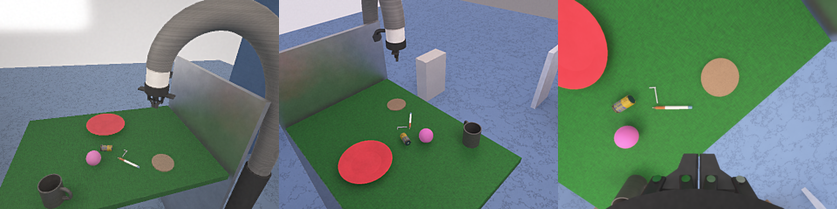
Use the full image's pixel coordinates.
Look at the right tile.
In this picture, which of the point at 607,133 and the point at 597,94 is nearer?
the point at 597,94

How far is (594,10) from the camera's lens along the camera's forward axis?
1.016ft

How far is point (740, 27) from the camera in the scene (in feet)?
1.02

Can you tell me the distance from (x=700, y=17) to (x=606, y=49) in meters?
0.22

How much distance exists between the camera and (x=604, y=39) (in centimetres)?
30.5

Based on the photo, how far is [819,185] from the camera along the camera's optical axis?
1.46 metres

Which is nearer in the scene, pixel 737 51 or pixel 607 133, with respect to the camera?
pixel 737 51

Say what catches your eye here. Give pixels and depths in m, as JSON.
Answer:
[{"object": "coaster", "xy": [720, 77], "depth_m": 0.336}, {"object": "battery", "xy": [623, 104], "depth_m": 0.339}, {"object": "hex key", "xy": [655, 92], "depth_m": 0.352}, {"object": "mug", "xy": [631, 188], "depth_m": 0.378}, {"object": "ball", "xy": [626, 136], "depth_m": 0.335}, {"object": "plate", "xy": [579, 46], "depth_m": 0.327}]

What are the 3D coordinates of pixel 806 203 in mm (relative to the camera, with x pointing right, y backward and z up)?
(1194, -1529, -1085)

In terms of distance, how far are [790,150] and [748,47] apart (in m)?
1.43

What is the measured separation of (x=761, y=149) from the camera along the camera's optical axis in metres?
1.37

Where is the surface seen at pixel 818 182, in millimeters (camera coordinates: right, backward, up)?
(1260, -1452, -812)

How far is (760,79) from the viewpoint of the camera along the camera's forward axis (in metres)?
0.34

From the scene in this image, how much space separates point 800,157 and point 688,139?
1.50m

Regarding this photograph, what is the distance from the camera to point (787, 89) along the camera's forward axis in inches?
47.42

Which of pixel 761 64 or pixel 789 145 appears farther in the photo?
pixel 789 145

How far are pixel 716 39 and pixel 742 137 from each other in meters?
1.19

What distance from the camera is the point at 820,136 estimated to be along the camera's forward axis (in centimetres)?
131.2
